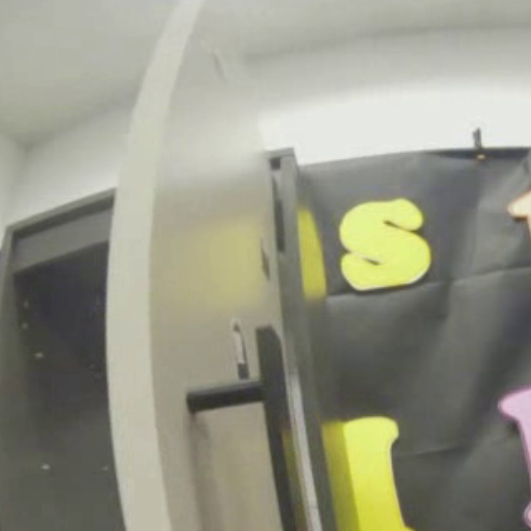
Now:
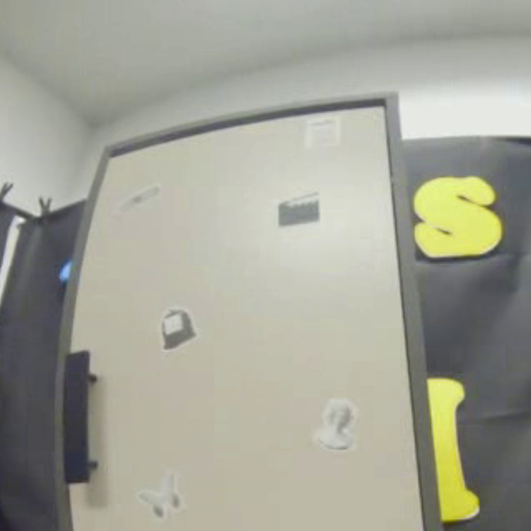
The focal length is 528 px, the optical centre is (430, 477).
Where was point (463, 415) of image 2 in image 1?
[398, 452]
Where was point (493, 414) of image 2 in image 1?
[427, 449]
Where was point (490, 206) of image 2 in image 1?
[418, 230]
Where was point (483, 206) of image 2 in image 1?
[411, 231]
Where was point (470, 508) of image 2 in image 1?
out of view
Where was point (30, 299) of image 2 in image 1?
out of view
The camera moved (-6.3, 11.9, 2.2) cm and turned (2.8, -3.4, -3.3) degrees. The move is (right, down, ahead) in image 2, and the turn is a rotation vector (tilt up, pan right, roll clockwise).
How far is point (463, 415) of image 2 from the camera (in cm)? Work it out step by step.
Match in image 1: (398, 452)
Lens distortion: too large to triangulate
Depth ≈ 94.9 cm
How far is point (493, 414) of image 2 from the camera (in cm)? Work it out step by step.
Match in image 1: (427, 449)
Lens distortion: too large to triangulate
Depth ≈ 94.4 cm
